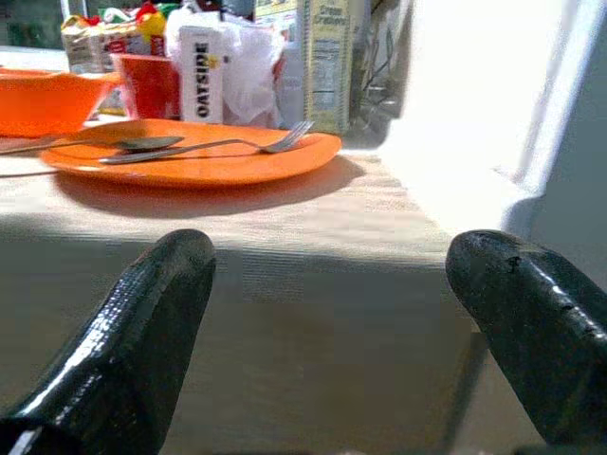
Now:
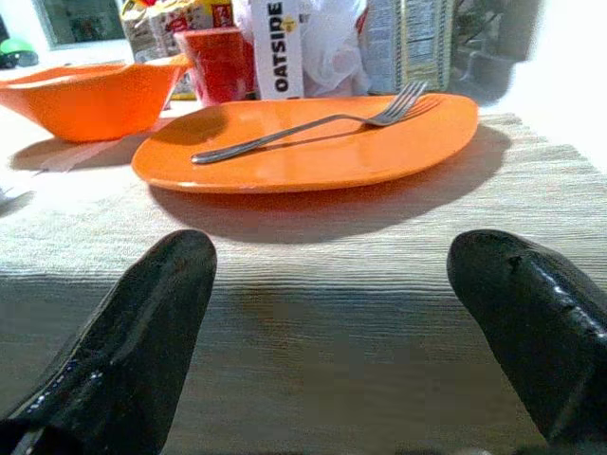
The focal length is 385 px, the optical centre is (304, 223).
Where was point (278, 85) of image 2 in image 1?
[199, 111]
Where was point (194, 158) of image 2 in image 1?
[105, 159]
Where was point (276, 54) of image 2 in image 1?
[199, 85]
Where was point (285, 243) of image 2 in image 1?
[158, 217]
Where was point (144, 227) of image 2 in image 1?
[45, 200]
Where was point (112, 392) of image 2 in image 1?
on the gripper
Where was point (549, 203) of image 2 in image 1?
[360, 210]
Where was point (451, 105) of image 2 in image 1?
[325, 142]
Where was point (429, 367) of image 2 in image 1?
[248, 308]
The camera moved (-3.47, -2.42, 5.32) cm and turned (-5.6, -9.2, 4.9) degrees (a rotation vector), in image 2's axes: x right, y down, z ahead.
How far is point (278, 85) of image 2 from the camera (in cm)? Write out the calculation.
Same point in image 1: (199, 111)
Lens distortion: small
With the camera's turn undone = (199, 111) rotated by (5.6, 9.2, -4.9) degrees = (250, 80)
Shift in x = 250 − 278 = -28 px
Pixels from centre = 250 − 304 = -54 px
Depth = (focal length × move right − pixels from centre × move ahead) ÷ shift = (385 × (-3.47) − (-54) × 5.32) ÷ (-28) = (-1335.95 − (-287.28)) ÷ (-28) = -1048.67 ÷ (-28) = 37.5 cm
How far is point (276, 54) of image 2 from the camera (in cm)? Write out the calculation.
Same point in image 1: (199, 85)
Lens distortion: small
With the camera's turn undone = (199, 85) rotated by (5.6, 9.2, -4.9) degrees = (247, 53)
Shift in x = 247 − 276 = -29 px
Pixels from centre = 247 − 304 = -57 px
Depth = (focal length × move right − pixels from centre × move ahead) ÷ shift = (385 × (-3.47) − (-57) × 5.32) ÷ (-29) = (-1335.95 − (-303.24)) ÷ (-29) = -1032.71 ÷ (-29) = 35.6 cm
